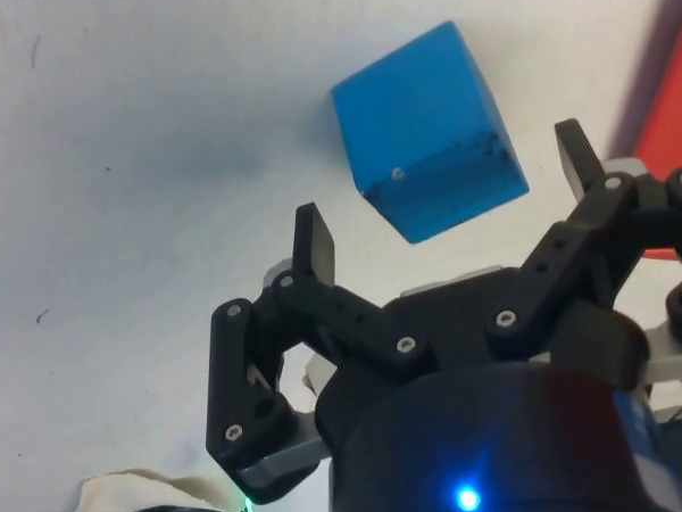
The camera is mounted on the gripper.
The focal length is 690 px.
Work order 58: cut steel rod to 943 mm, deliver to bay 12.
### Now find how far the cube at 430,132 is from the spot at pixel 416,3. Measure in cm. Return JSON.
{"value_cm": 4.5}

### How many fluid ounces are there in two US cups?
16 fluid ounces

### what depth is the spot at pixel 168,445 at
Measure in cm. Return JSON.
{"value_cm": 55.9}

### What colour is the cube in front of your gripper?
The cube is blue.

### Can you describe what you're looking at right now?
I see my black gripper open near a scuffed blue cube on a whitish surface, with part of something red at the right edge.

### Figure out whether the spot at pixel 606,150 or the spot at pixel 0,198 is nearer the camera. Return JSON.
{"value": "spot at pixel 0,198"}

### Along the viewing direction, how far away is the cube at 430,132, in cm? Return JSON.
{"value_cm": 22.9}

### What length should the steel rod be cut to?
943 mm

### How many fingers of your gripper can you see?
Two fingers.

